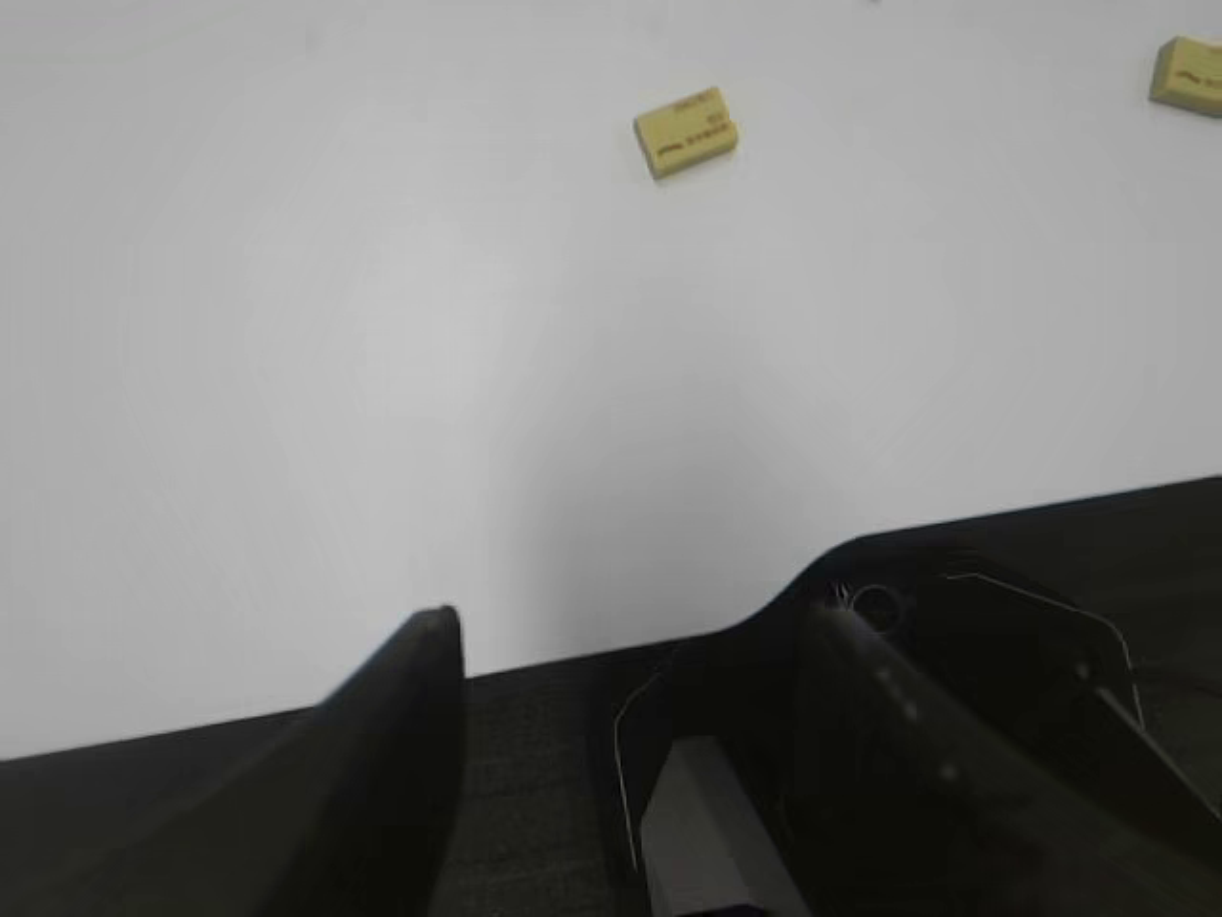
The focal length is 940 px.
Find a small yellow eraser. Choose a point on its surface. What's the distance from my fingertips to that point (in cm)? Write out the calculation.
Where the fingertips would meet: pixel (632, 701), depth ~ 12.0 cm
Small yellow eraser: pixel (1190, 65), depth ~ 34.2 cm
Forward = object depth - fingertip depth = 34.2 - 12.0 = 22.2 cm
Right of the fingertips ~ 20.7 cm
Down from the fingertips ~ -16.5 cm
Straight-line distance = sqrt(forward**2 + right**2 + down**2) = sqrt(22.2**2 + 20.7**2 + (-16.5)**2) = 34.5 cm
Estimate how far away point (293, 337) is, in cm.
32.6
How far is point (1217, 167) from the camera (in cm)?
35.1
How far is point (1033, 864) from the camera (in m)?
0.067
